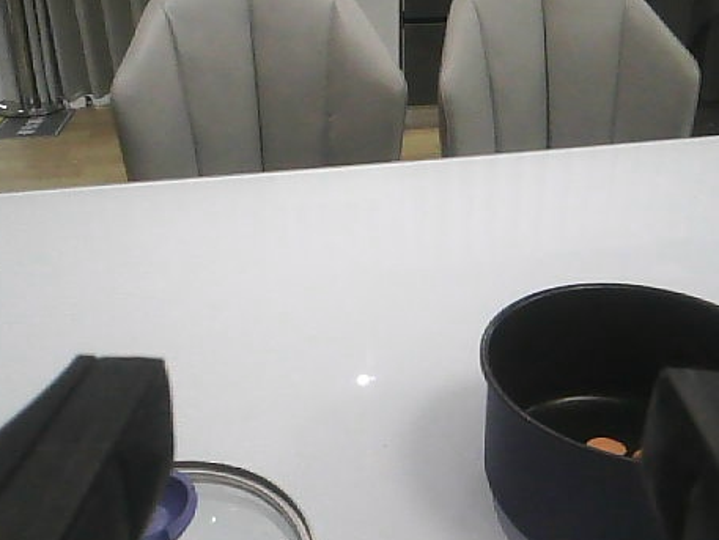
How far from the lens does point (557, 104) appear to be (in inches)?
55.67

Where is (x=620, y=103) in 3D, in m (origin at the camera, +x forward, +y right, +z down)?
(1.397, 0.480, -0.307)

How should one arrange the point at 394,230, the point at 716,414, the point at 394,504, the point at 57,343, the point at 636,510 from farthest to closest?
the point at 394,230 > the point at 57,343 > the point at 394,504 > the point at 636,510 > the point at 716,414

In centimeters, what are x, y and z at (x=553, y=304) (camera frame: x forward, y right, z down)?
(47.9, 12.1, 2.2)

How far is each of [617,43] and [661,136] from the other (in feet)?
0.615

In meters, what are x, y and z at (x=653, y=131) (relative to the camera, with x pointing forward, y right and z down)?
(1.376, 0.533, -0.251)

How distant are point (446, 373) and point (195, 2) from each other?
36.57 inches

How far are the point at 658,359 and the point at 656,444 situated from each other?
1.309ft

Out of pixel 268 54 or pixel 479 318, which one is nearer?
pixel 479 318

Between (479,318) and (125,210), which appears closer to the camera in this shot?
(479,318)

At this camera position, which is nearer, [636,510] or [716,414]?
[716,414]

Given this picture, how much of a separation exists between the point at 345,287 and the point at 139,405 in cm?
57.8

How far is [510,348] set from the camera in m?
0.472

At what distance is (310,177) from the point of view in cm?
91.8

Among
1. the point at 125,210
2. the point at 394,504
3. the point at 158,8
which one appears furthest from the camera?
the point at 158,8

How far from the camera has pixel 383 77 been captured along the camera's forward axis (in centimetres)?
126.7

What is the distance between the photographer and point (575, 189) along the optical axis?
2.840 feet

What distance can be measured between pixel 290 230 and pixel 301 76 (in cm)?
60.5

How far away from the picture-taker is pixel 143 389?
0.330 feet

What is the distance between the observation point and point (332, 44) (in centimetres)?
129.9

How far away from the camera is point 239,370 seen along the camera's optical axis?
0.572m

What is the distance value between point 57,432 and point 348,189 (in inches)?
31.35

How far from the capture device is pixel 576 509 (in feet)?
1.236
